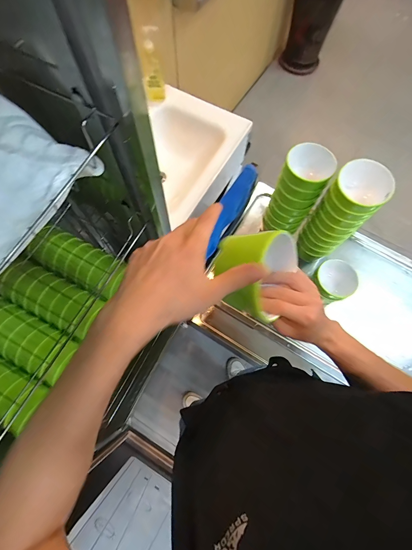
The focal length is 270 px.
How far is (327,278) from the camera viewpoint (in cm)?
77.6

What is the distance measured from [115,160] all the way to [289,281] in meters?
0.318

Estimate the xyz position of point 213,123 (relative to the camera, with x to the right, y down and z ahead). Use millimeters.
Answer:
(29, -554, 1001)

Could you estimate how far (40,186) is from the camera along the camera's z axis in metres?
0.342

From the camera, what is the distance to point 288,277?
36.3cm

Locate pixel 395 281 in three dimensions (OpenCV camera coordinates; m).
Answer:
(0.567, 0.020, 0.814)

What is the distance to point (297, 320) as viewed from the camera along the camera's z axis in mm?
347

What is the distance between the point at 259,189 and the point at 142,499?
3.304ft

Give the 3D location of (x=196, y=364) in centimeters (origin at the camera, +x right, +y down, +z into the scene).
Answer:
(-5.0, 46.2, 140.7)

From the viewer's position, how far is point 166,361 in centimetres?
139.2

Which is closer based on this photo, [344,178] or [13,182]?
[13,182]

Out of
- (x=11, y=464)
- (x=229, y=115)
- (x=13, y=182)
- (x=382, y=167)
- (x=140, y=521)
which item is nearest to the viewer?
(x=11, y=464)

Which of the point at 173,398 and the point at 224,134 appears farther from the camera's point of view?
the point at 173,398

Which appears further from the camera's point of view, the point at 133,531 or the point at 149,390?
the point at 149,390

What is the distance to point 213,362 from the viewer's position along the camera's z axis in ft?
4.643

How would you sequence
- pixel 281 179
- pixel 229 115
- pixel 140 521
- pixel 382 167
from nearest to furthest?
1. pixel 382 167
2. pixel 281 179
3. pixel 140 521
4. pixel 229 115

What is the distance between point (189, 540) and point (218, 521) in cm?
4.2

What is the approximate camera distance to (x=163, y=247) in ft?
0.839

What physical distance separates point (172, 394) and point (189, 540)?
1.082m

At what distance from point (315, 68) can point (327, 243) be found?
2.090 metres

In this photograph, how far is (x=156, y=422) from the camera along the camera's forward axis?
1.292 metres

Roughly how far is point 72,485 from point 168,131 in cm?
99.4

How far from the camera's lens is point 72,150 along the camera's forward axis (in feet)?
1.144
